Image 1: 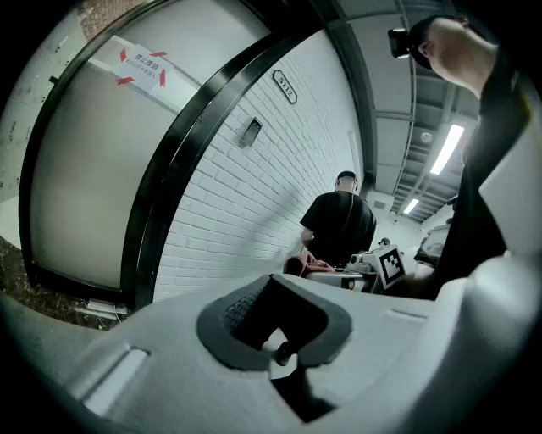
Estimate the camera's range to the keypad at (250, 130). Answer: 588 mm.
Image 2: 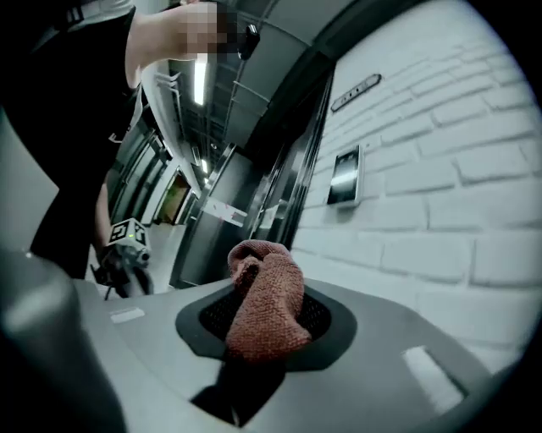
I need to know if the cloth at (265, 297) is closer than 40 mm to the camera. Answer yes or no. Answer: No.
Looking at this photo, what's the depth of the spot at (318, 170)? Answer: 450 mm.
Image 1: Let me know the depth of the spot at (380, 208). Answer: 3198 mm.
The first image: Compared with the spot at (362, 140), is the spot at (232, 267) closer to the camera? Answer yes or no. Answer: Yes.
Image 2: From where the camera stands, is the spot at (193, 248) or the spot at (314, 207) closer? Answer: The spot at (314, 207).
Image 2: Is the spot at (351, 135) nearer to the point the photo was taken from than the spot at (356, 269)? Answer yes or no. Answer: No.
